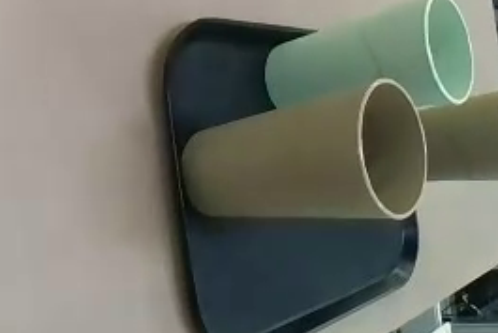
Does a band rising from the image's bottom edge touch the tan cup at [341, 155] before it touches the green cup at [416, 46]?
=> yes
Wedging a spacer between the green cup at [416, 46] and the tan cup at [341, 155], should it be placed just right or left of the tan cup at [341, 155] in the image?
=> right
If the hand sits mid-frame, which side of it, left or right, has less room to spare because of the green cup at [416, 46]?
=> right
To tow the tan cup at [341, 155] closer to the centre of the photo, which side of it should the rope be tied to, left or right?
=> left
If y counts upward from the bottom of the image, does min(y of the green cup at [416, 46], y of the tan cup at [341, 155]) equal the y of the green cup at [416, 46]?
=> no
